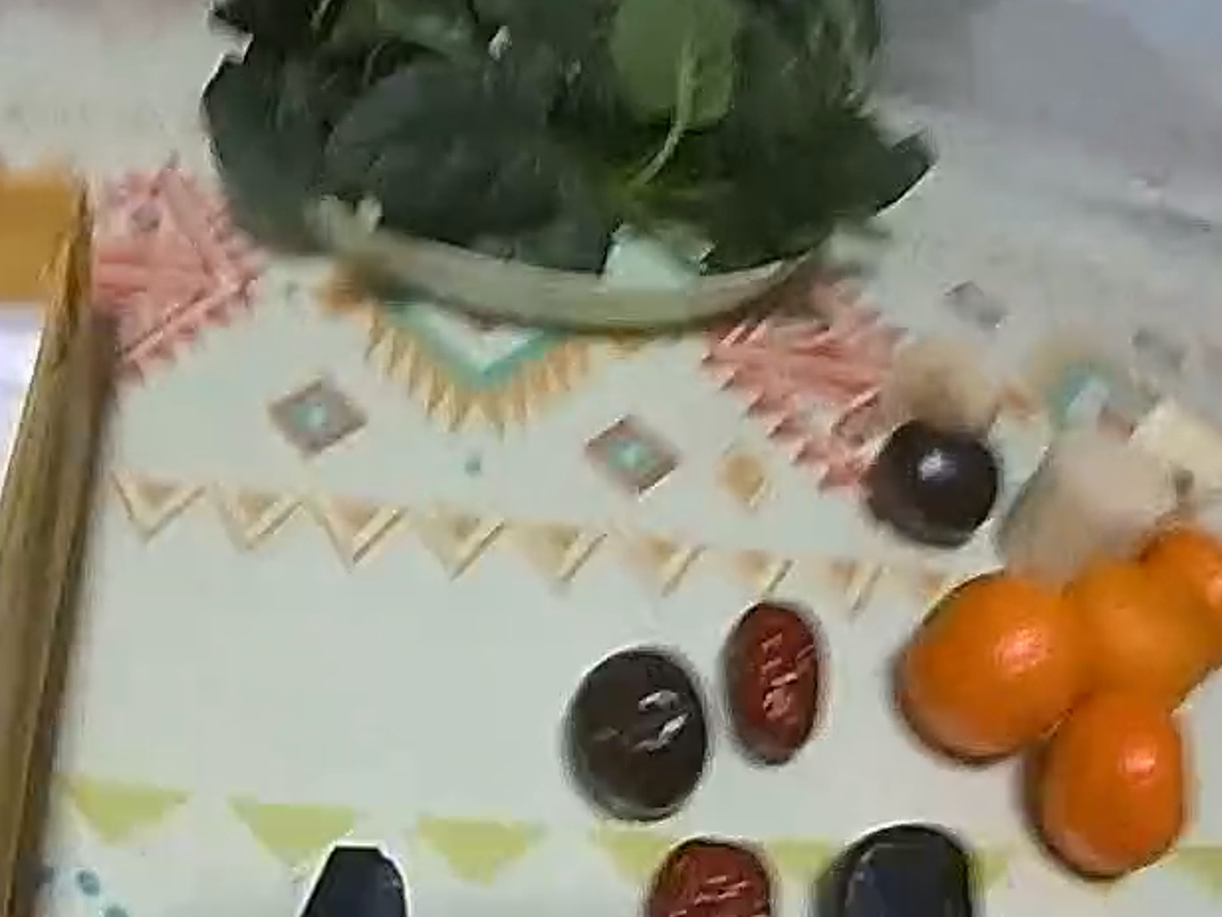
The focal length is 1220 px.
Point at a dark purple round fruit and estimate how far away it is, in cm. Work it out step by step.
Position in the image: (931, 483)
Edge pixels: (874, 465), (995, 505)
Span in the image = √((995 - 874)² + (505 - 465)²) = 127 px
Real span ≈ 3.0 cm
Depth = focal length × real span / span in the image = 1220 × 3.0 / 127 = 28.8 cm
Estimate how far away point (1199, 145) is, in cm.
42.7
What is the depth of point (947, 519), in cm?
27.1
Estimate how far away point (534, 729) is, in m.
0.22
